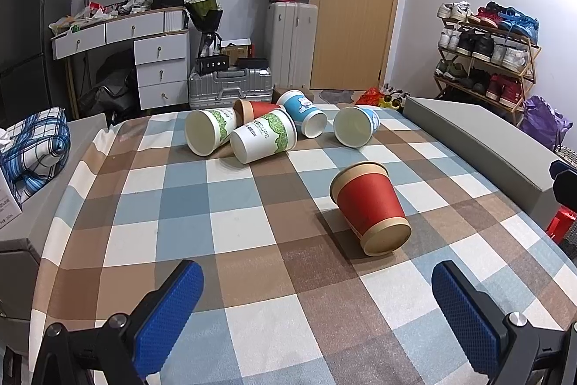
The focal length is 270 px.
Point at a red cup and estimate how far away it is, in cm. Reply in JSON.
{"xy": [362, 190], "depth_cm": 26.3}
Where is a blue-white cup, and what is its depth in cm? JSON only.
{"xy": [311, 121], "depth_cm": 45.1}
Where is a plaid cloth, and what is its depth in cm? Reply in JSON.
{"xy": [311, 344], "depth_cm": 18.2}
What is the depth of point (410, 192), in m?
0.371
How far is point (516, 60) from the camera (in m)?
0.980
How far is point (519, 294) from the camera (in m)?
0.226
